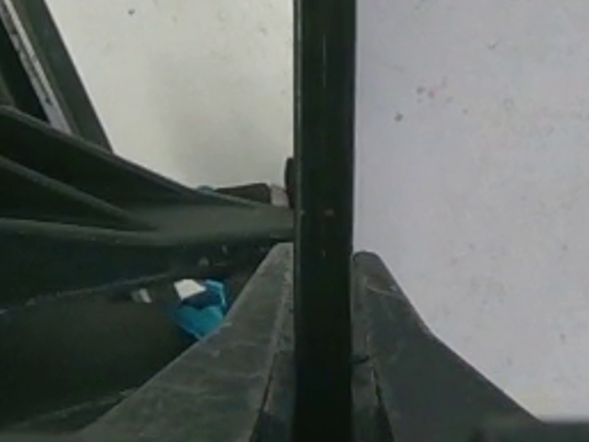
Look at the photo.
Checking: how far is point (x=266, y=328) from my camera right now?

111 mm.

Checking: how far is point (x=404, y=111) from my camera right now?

290 mm.

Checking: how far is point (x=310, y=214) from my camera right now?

93 mm.

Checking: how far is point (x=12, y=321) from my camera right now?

215 mm.

